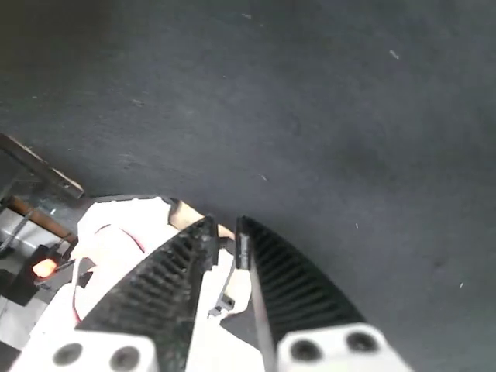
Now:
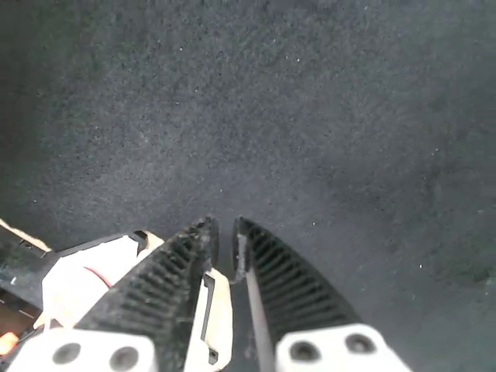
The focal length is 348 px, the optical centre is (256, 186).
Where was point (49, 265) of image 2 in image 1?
[85, 206]
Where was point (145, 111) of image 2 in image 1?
[192, 83]
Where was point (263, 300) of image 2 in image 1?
on the gripper
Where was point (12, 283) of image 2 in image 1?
[51, 213]
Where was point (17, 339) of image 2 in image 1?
[55, 266]
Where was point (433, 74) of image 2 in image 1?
out of view
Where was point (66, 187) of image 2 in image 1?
[104, 142]
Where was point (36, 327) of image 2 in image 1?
[72, 258]
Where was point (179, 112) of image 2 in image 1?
[228, 91]
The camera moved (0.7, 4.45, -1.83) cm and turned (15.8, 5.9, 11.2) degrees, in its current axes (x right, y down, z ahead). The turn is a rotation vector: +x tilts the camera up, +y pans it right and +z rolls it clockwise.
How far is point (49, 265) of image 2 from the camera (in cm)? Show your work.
In image 1: (85, 206)
Lens distortion: small
Corrected for the turn = (85, 206) rotated by (-15.8, -5.9, -11.2) degrees = (42, 353)
Shift in y = 353 - 265 = 88 px
Pixels from centre = 353 - 186 = 167 px
Depth = (focal length * move down - pixels from centre * move ahead) / shift = (348 * 4.45 - 167 * (-1.83)) / 88 = (1548.6 - (-305.61)) / 88 = 1854.21 / 88 = 21.1 cm
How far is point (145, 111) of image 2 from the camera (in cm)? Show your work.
In image 1: (192, 83)
Lens distortion: small
Corrected for the turn = (192, 83) rotated by (-15.8, -5.9, -11.2) degrees = (148, 197)
Shift in y = 197 - 111 = 86 px
Pixels from centre = 197 - 186 = 11 px
Depth = (focal length * move down - pixels from centre * move ahead) / shift = (348 * 4.45 - 11 * (-1.83)) / 86 = (1548.6 - (-20.13)) / 86 = 1568.73 / 86 = 18.2 cm
